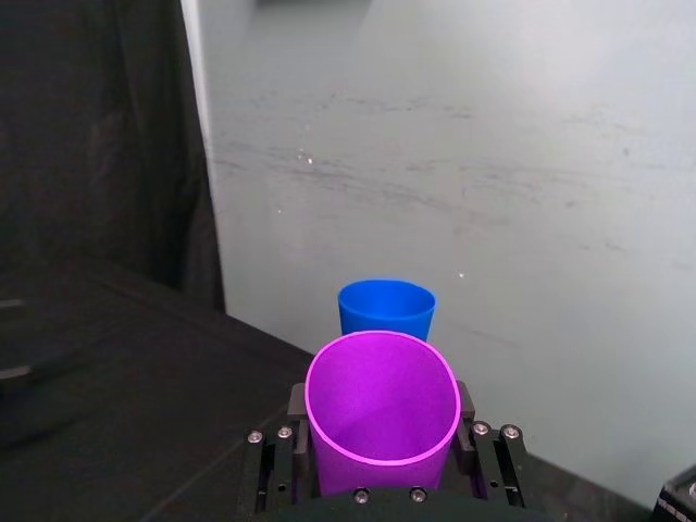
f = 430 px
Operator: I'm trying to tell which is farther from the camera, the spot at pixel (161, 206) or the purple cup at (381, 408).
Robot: The spot at pixel (161, 206) is more distant.
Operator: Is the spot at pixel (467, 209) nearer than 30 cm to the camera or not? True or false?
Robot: False.
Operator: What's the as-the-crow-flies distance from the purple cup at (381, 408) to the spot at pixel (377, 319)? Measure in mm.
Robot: Looks like 82 mm.
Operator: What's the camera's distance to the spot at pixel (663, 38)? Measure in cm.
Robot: Looks like 45.2 cm.
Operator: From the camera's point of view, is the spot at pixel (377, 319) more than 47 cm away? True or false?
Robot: False.
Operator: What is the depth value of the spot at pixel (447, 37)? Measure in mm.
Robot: Approximately 590 mm.
